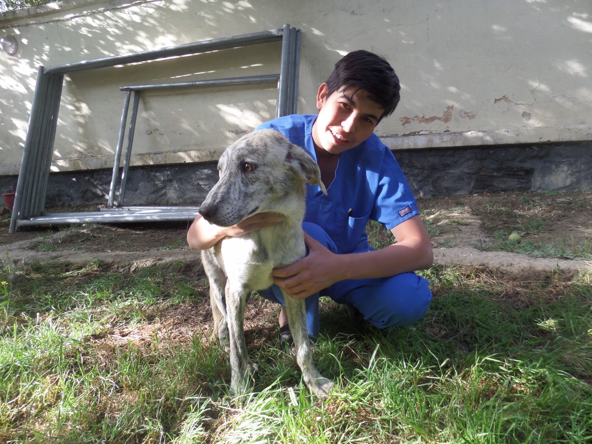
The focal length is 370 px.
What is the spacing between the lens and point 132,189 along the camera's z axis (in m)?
6.03

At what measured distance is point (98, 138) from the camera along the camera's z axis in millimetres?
6070

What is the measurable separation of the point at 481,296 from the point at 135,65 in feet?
18.5

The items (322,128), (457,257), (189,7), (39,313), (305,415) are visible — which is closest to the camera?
(305,415)

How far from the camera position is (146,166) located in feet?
19.3

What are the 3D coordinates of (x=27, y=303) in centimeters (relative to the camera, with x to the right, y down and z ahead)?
(-197, 59, 273)

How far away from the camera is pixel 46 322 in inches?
93.3

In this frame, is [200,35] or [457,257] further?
[200,35]

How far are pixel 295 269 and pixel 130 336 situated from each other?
4.27 ft

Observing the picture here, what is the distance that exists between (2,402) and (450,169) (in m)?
5.00

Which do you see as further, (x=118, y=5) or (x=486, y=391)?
(x=118, y=5)

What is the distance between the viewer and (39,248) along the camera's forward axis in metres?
4.18

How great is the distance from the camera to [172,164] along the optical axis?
5.77 metres

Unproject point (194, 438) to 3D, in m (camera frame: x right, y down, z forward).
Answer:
(-0.41, 0.88, 1.52)

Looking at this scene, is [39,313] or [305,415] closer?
[305,415]

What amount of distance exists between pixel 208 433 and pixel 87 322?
4.21 ft

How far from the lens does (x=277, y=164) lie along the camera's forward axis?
1715 mm

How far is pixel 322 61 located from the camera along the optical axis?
505cm

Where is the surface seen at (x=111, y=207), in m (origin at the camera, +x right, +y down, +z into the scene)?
(-2.77, -0.22, 5.58)

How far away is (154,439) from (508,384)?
160 cm

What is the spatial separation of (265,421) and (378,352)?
0.80 meters

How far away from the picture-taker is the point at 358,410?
1.64 m

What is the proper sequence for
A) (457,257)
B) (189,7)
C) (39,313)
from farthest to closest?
(189,7) > (457,257) > (39,313)
